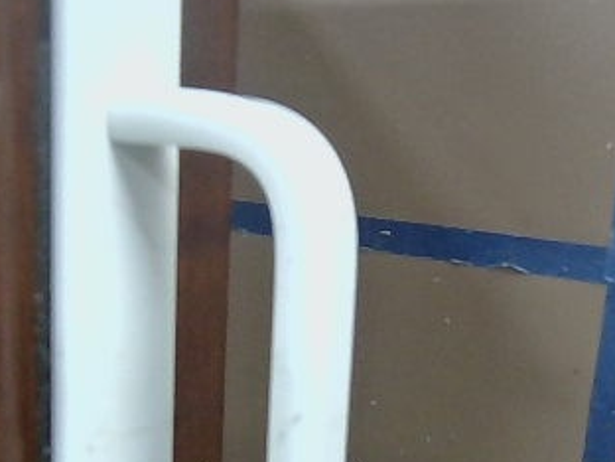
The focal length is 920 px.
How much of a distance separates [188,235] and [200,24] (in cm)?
3.5

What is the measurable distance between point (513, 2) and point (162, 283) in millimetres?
147

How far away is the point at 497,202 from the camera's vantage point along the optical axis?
0.824 ft

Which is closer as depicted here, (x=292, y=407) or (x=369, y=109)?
(x=292, y=407)

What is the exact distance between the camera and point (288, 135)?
11.4 cm

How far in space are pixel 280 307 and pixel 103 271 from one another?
0.100 ft

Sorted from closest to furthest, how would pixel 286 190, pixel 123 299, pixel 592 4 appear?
1. pixel 286 190
2. pixel 123 299
3. pixel 592 4

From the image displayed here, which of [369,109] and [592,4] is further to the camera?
[369,109]

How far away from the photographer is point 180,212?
0.15m

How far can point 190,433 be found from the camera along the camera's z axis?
0.521ft

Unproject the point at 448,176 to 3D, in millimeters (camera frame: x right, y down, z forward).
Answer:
(39, -15, 258)

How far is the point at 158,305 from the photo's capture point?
0.14 m

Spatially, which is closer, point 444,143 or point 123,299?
point 123,299

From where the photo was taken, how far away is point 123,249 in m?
0.13

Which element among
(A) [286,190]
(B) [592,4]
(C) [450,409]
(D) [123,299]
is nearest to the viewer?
(A) [286,190]

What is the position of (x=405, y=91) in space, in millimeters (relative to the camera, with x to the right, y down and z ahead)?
(28, -39, 262)

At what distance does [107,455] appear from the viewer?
0.13m

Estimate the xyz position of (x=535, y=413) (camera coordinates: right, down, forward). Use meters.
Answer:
(0.063, 0.050, 0.249)

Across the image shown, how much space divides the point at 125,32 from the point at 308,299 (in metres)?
0.05

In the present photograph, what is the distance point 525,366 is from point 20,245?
0.16 meters

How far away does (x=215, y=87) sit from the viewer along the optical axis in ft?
0.52

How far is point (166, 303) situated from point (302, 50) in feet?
0.49

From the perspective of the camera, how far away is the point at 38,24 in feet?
0.40
